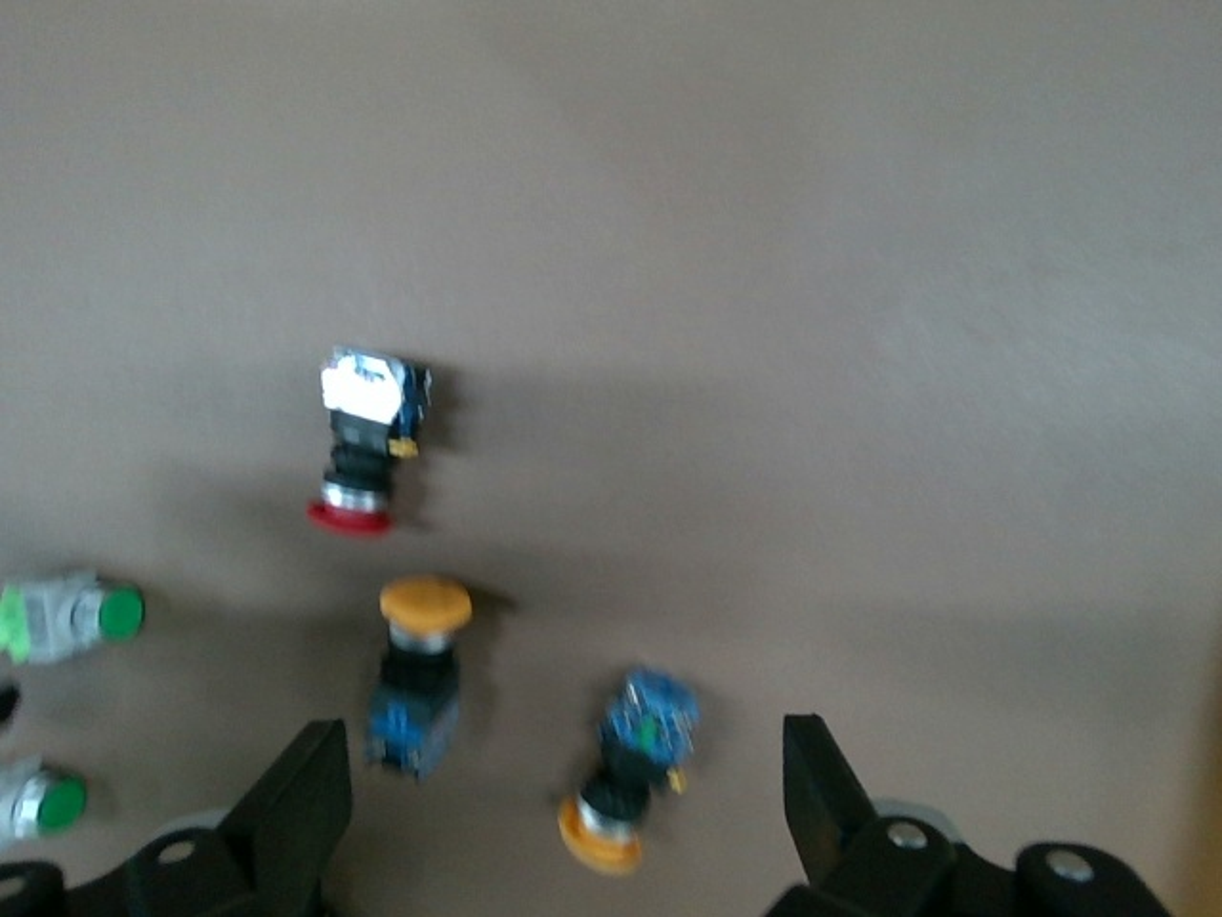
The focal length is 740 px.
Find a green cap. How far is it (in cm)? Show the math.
Pixel: (121, 616)
Edge pixels: (121, 587), (121, 639)
Apparent size = 639 - 587 = 52 px
True size ≈ 2.6 cm
Distance from the camera = focal length × true size / apparent size = 740 × 2.6 / 52 = 37.0 cm
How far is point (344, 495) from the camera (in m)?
0.314
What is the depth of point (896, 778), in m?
0.312
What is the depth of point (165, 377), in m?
0.360
